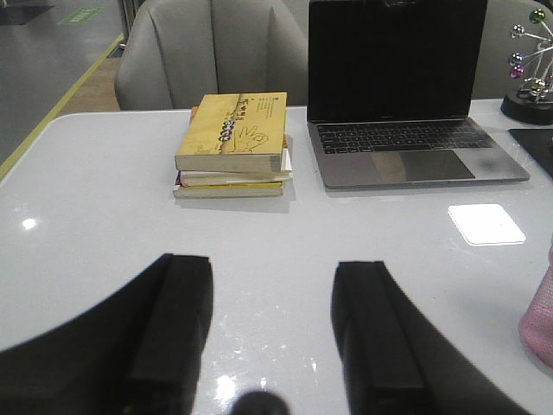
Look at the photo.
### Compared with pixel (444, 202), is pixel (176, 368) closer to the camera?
Yep.

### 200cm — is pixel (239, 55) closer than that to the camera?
Yep.

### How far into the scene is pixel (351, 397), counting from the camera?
8.6cm.

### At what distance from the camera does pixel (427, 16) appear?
70.8cm.

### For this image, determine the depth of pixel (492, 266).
48.5cm.

